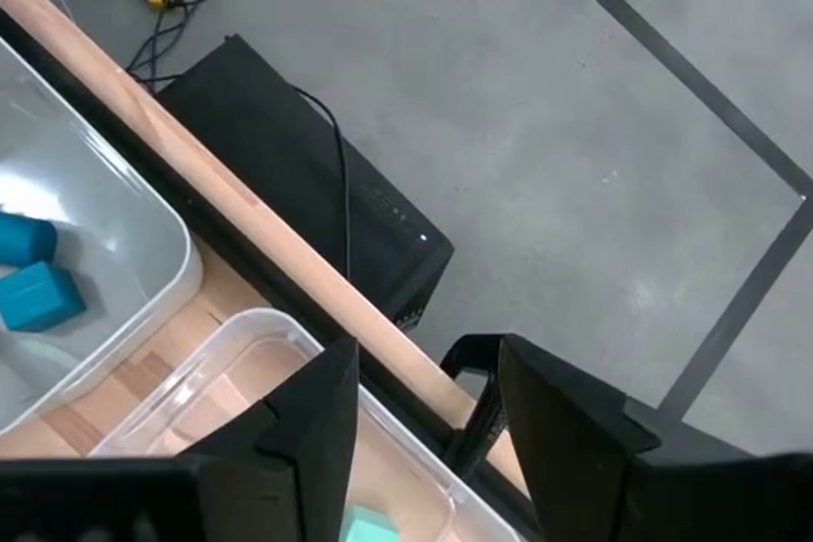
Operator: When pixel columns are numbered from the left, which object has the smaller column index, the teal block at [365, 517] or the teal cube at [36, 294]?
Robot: the teal cube
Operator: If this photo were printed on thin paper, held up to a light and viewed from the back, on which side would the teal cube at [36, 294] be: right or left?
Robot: right
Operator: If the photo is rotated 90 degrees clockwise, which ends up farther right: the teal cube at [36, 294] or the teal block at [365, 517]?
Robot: the teal cube
